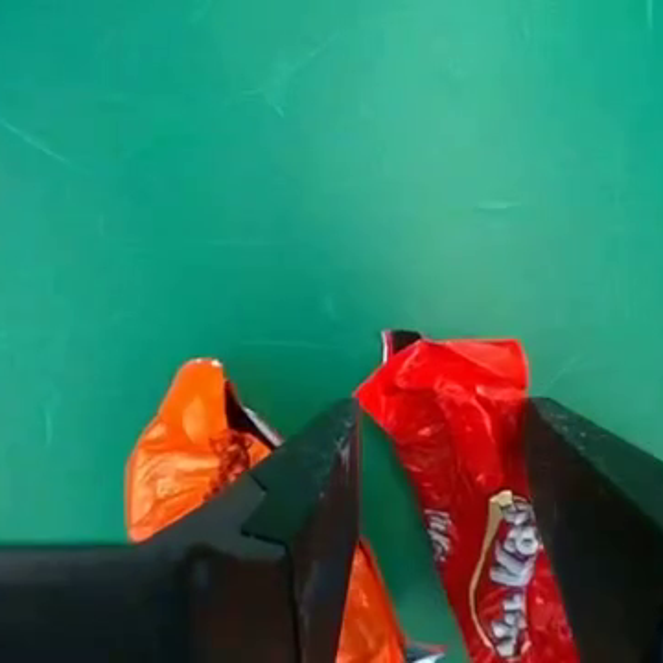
Q1. If you counted objects on each side of the photo's vertical midline, which side's count, left or right, would leave out the orange packet at pixel <179, 470>?
A1. right

Q2. If someone meant to list the orange packet at pixel <179, 470> and the red packet at pixel <444, 396> from right to left but mistakenly went left to right, which would they name first, the red packet at pixel <444, 396> or the orange packet at pixel <179, 470>?
A2. the orange packet

Q3. If I pad the canvas so the red packet at pixel <444, 396> ends up centred, which side needs the extra padding, left or right?
A3. right

